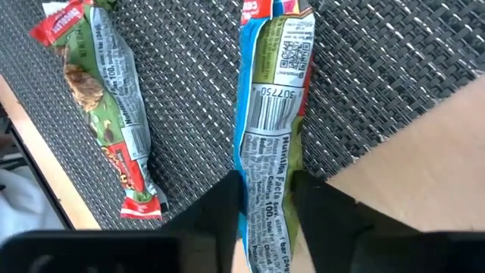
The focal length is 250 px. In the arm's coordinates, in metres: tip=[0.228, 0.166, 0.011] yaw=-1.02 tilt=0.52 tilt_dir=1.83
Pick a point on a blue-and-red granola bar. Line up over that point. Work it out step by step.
Blue-and-red granola bar: pixel (267, 130)
Spot straight below the gripper: (267, 179)
Error right in the picture ≈ 0.004 m
Error up in the picture ≈ 0.025 m
Picture right, in the arm's axes = (cos(yaw), sin(yaw)) = (cos(-1.02), sin(-1.02)) = (0.523, -0.852)
Picture up, in the arm's axes = (-sin(yaw), cos(yaw)) = (0.852, 0.523)
Move = error right × picture right + error up × picture up = 0.004 × (0.523, -0.852) + 0.025 × (0.852, 0.523) = (0.023, 0.010) m
Goal = tip + move = (0.228, 0.166) + (0.023, 0.010) = (0.251, 0.176) m
Distance to move = √(0.023² + 0.010²) = 0.025 m
Lined up before moving (within 0.02 m)? 0.025 ≥ 0.02, so no
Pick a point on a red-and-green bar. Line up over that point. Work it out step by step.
Red-and-green bar: pixel (106, 114)
Spot straight below the gripper: (267, 179)
Error right in the picture ≈ -0.095 m
Error up in the picture ≈ 0.024 m
Picture right, in the arm's axes = (cos(yaw), sin(yaw)) = (cos(-1.02), sin(-1.02)) = (0.523, -0.852)
Picture up, in the arm's axes = (-sin(yaw), cos(yaw)) = (0.852, 0.523)
Move = error right × picture right + error up × picture up = -0.095 × (0.523, -0.852) + 0.024 × (0.852, 0.523) = (-0.029, 0.093) m
Goal = tip + move = (0.228, 0.166) + (-0.029, 0.093) = (0.199, 0.259) m
Distance to move = √((-0.029)² + 0.093²) = 0.097 m
Lined up before moving (within 0.02 m)? 0.097 ≥ 0.02, so no
